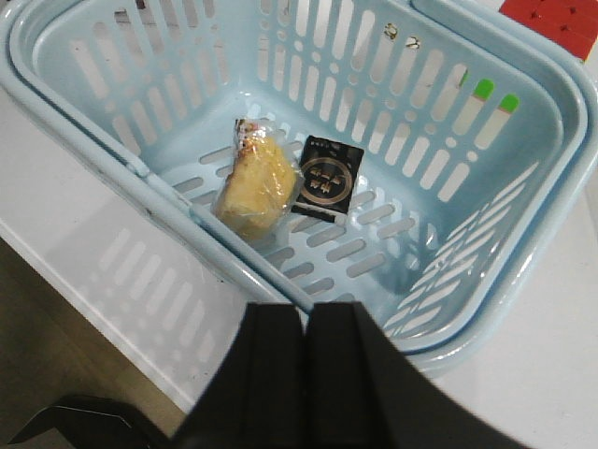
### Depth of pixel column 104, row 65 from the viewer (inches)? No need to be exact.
13

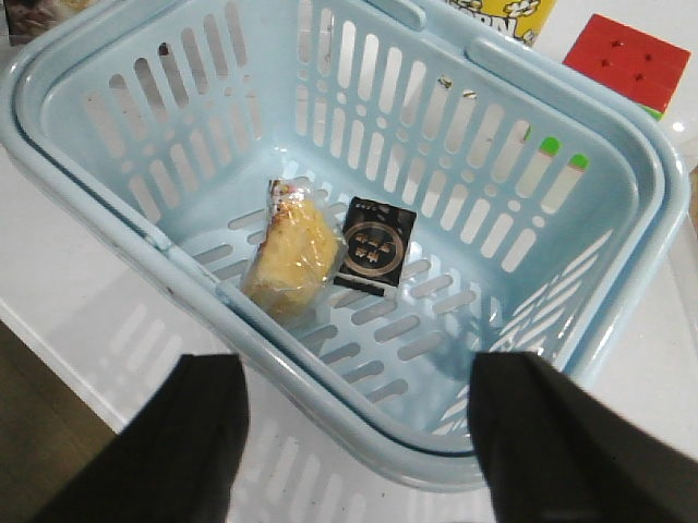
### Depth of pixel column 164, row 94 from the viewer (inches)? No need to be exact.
14

